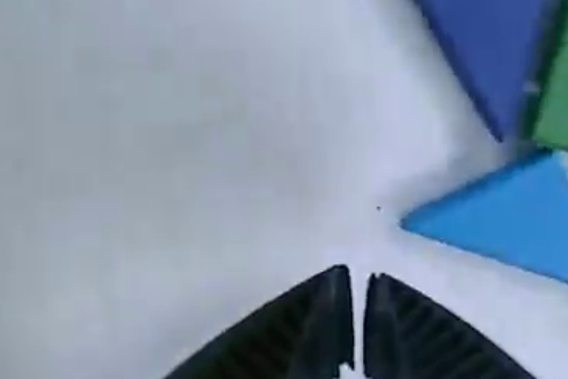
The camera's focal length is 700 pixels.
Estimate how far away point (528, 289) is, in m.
0.154
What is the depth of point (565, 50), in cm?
13.5
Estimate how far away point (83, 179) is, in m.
0.149
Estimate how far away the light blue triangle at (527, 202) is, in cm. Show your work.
True span ≈ 2.5 cm
Edge pixels: (507, 265), (545, 150)
Apparent span = √((545 - 507)² + (265 - 150)²) = 121 px
Distance from the camera = focal length · true span / apparent span = 700 · 2.5 / 121 = 14.5 cm
